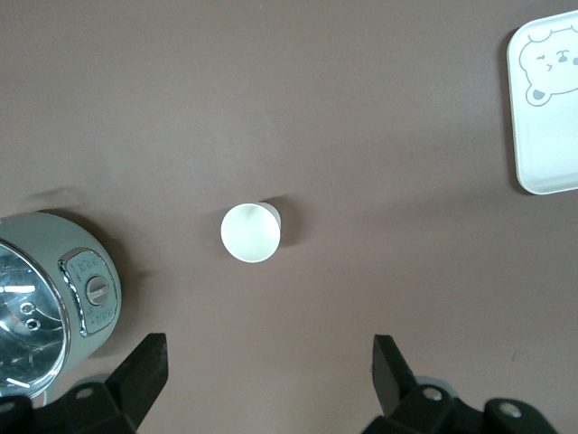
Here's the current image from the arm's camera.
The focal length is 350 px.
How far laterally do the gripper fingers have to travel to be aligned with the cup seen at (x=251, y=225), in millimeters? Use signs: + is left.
42

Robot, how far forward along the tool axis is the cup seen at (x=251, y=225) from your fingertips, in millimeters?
288

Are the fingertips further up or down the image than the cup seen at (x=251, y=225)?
down

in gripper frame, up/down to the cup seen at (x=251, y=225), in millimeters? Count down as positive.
-31

